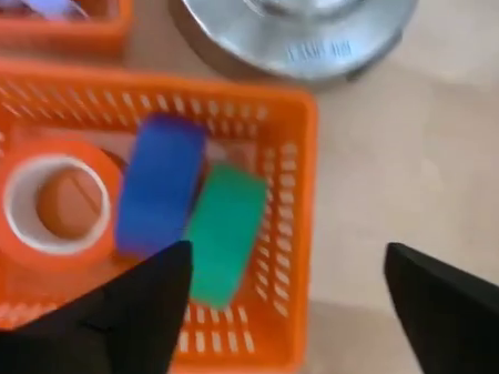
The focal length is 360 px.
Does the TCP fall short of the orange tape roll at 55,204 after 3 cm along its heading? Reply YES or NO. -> YES
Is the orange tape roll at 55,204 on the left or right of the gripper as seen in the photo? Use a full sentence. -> To line up with the orange tape roll at 55,204, the gripper must shift left.
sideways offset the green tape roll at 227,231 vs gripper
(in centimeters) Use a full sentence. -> Centering the tool tip on the green tape roll at 227,231 calls for a sideways translation of 2.2 cm left.
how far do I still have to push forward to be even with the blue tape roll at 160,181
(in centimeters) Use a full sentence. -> The axial distance from the jaws to the blue tape roll at 160,181 is 2.8 cm.
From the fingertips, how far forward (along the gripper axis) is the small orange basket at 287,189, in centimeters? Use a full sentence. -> The along-axis distance from the fingertips to the small orange basket at 287,189 works out to 5.5 cm.
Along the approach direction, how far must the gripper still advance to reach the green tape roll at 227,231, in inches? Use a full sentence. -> Along the tool axis, the green tape roll at 227,231 sits beyond the tool tip by 1.0 in.
